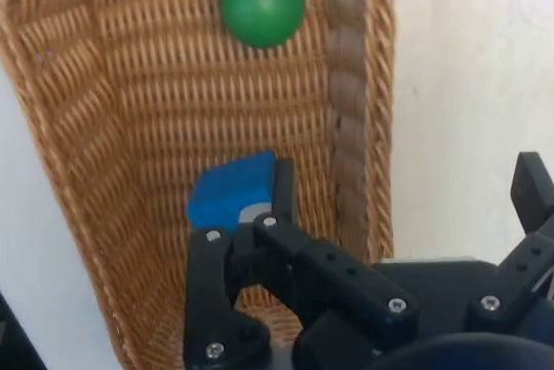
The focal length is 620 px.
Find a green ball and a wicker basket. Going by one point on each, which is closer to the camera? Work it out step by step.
Green ball: at (261, 23), depth: about 32.3 cm
Wicker basket: at (140, 95), depth: about 36.9 cm
Comparison: 32.3 < 36.9
Closer: green ball
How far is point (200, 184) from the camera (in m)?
0.38
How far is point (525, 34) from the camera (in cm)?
36.0
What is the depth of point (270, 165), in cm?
37.0
